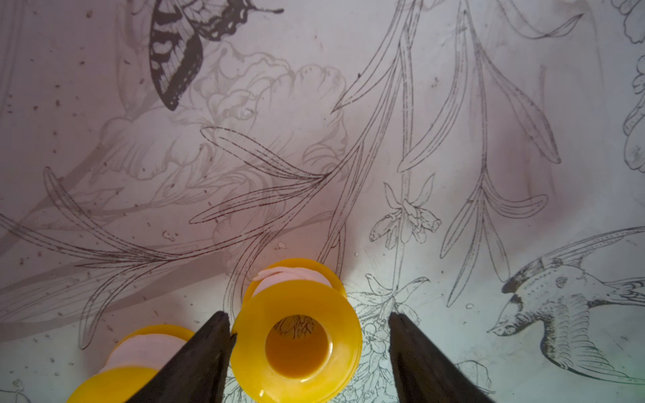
Is the target, the yellow spool at x=285, y=370, left or right of where the fingers are? Format: JSON -> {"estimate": "left"}
Work out whether, in its camera frame, the gripper shifts up or down to point straight at the yellow spool at x=285, y=370. Format: JSON -> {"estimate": "down"}
the depth at the yellow spool at x=285, y=370? I need it in cm. Format: JSON -> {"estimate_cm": 9.5}
